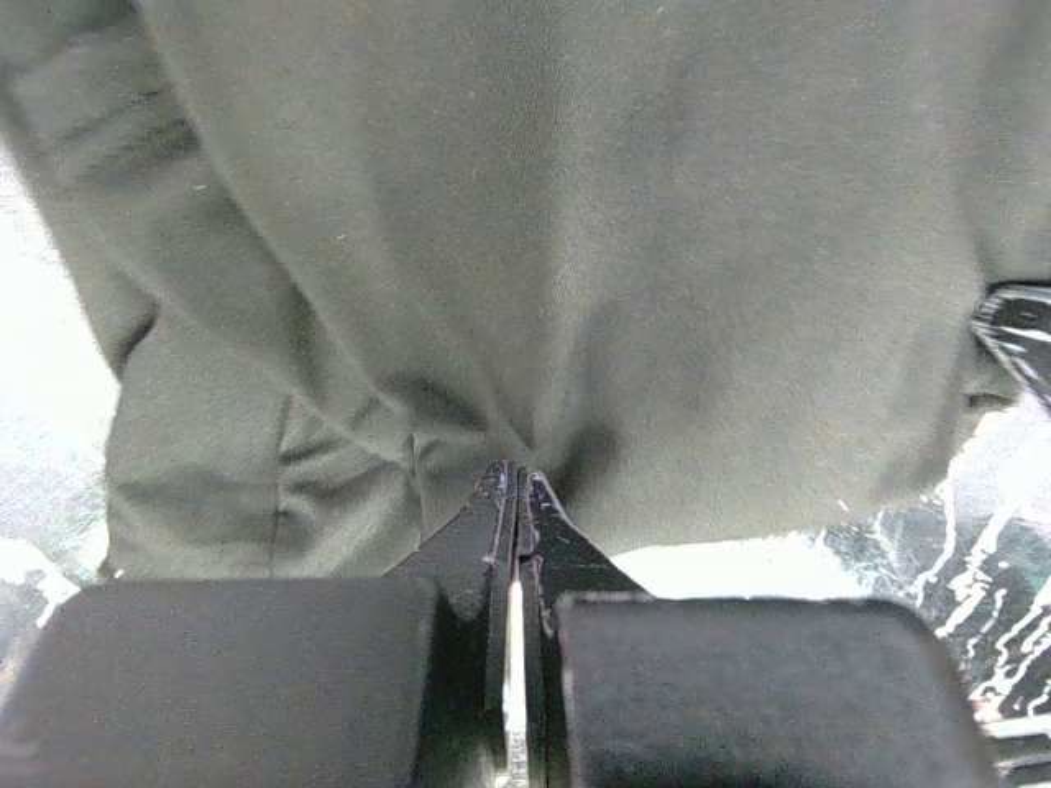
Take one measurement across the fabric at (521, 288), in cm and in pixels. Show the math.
True size ≈ 19.3 cm
Endpoints: (79, 288), (987, 288)
Apparent size = 987 − 79 = 908 px
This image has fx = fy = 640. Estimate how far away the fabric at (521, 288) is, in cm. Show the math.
Depth = focal length × true size ÷ apparent size = 640 × 19.3 ÷ 908 = 13.6 cm
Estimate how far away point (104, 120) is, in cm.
10.6
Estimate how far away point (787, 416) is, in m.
0.155
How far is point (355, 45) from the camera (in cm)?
10.0
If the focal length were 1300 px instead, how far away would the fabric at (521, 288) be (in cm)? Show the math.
Depth = focal length × true size ÷ apparent size = 1300 × 19.3 ÷ 908 = 27.6 cm
